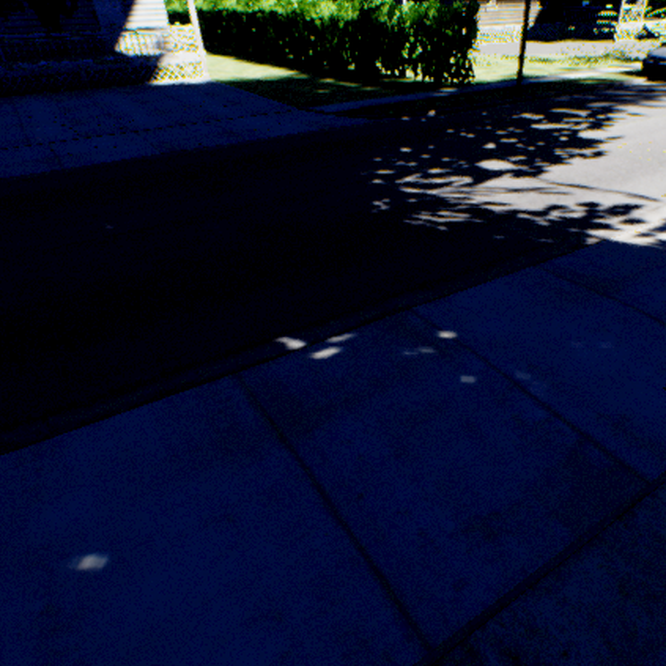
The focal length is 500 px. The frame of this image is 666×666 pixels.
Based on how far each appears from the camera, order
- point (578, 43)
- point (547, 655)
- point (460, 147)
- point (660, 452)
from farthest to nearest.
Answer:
1. point (578, 43)
2. point (460, 147)
3. point (660, 452)
4. point (547, 655)

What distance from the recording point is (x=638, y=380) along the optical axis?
4.52 meters

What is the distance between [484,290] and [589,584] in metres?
3.88

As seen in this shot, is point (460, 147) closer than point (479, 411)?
No

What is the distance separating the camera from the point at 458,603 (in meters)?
3.02

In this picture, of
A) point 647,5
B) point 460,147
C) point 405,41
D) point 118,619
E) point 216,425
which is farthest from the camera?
point 647,5

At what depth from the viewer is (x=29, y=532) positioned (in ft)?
12.6

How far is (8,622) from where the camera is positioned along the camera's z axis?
3278 mm

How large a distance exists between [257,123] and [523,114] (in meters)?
8.10

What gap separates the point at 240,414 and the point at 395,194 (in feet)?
20.6

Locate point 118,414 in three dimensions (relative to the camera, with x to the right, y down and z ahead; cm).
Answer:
(-191, 76, 488)

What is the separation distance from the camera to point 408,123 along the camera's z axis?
14.7 m

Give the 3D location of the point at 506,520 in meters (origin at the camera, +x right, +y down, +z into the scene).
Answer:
(1.26, 1.36, 3.45)

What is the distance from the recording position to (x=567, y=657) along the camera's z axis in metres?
2.68

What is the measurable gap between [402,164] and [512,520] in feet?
30.6

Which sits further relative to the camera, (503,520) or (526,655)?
(503,520)

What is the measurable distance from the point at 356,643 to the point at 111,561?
1.75 m

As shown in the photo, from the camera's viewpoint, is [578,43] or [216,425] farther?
[578,43]

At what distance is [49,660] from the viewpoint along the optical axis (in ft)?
10.0

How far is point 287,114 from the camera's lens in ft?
54.7

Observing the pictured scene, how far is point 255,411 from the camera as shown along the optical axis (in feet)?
15.4

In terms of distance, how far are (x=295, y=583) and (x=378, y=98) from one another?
58.6ft

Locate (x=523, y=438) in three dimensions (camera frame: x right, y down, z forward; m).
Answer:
(1.63, 0.90, 4.06)
